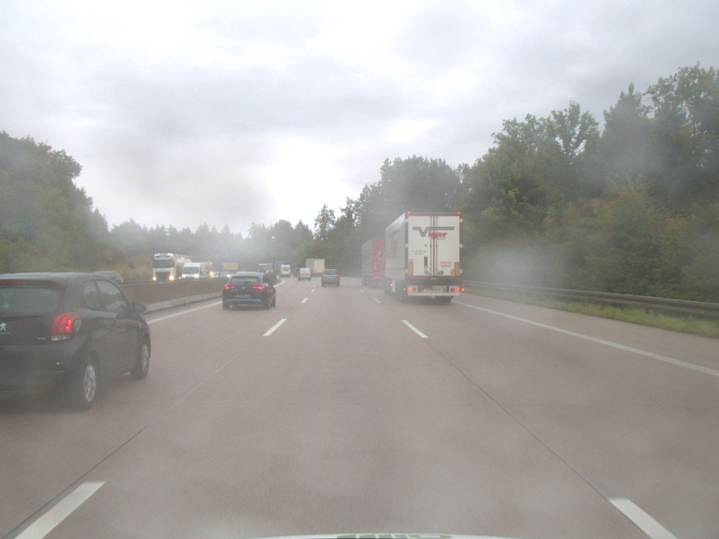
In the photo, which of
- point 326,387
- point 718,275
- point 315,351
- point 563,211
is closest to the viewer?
point 326,387

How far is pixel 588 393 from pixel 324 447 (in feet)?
13.8

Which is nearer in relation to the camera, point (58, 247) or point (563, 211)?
point (58, 247)

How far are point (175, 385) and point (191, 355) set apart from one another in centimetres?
359

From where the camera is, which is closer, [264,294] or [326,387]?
[326,387]

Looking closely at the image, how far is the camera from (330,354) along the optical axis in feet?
43.6

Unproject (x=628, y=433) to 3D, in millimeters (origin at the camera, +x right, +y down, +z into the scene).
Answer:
(2565, 1496, 6960)

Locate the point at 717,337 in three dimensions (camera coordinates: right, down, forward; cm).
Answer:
(820, 149, 1665)

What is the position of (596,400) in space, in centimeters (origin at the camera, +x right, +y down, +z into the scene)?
(285, 150, 874)

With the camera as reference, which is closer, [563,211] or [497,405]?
[497,405]

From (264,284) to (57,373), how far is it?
2019cm

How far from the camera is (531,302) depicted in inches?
1223

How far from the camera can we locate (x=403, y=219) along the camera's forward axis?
31641mm

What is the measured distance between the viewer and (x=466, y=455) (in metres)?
6.08

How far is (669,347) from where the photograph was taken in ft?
48.1

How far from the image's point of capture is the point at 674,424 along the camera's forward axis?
7.41 meters

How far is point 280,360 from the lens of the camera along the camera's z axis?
12323 mm

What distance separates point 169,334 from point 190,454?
11.5m

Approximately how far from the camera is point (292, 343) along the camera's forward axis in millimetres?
15486

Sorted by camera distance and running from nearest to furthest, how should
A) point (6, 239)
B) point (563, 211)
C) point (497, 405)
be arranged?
point (6, 239), point (497, 405), point (563, 211)

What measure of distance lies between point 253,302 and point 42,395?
20.2 m

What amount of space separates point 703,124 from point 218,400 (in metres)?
74.8

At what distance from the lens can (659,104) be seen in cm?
7412
